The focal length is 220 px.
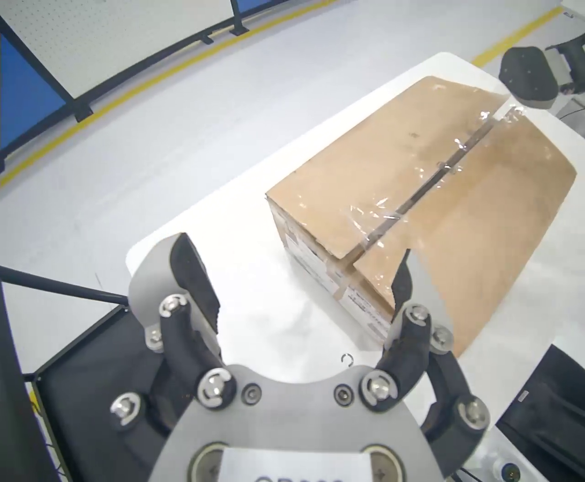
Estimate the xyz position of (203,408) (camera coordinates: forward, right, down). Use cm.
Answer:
(5.5, -2.5, 4.4)

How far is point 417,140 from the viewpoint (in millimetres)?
251

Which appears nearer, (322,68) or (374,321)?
(374,321)

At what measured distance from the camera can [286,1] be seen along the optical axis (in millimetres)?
1942

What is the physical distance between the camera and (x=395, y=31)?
1742 millimetres

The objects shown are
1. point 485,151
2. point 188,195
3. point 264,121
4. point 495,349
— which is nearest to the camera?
point 485,151

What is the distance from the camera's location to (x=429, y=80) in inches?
11.68

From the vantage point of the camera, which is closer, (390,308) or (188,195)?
(390,308)

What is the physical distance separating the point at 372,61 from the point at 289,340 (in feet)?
6.742

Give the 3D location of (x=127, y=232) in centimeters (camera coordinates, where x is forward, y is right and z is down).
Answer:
(117.7, -94.8, -5.1)

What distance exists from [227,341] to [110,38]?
2.264 meters

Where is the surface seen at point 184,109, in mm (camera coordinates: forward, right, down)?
(1511, -812, -944)

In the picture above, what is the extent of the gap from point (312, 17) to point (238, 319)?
2.672m

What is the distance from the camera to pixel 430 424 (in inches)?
2.60

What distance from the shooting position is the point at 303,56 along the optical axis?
1.656m

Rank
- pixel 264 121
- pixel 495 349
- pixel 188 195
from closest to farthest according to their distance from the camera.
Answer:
pixel 495 349 → pixel 188 195 → pixel 264 121

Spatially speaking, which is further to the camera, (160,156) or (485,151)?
(160,156)

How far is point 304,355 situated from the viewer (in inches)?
12.89

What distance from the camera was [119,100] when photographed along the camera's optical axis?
160.9 centimetres

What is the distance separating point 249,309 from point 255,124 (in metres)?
1.387

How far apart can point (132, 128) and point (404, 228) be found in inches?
77.29

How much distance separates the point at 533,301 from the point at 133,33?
2.530 m

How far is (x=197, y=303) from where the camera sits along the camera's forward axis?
3.51 inches
